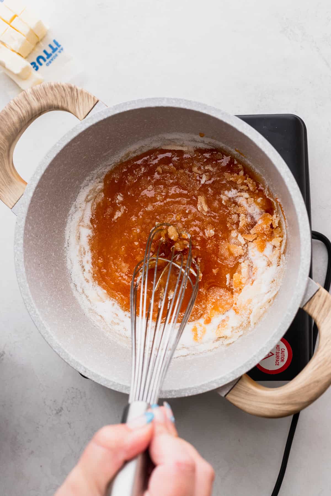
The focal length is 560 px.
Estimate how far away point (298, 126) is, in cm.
46.4
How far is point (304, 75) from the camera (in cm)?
50.4
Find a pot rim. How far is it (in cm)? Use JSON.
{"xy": [299, 217], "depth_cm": 38.4}
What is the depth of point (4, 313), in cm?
51.7
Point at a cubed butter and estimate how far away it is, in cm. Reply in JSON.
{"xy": [34, 23], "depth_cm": 50.0}
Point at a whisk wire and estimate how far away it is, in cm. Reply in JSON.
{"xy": [153, 319], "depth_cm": 48.3}
